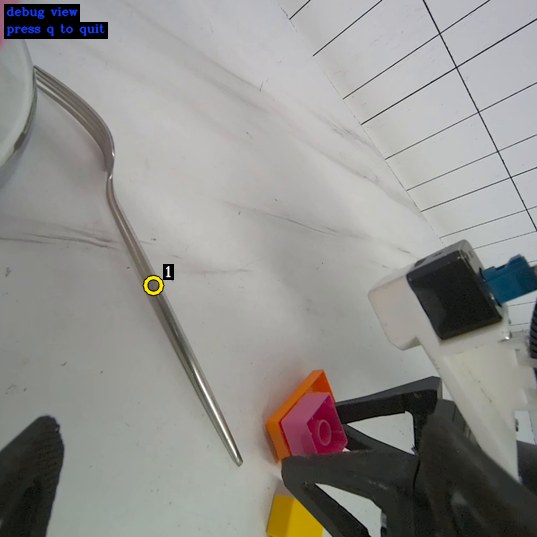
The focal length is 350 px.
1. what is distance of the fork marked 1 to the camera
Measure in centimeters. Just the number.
19.3
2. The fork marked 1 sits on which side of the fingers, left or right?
left
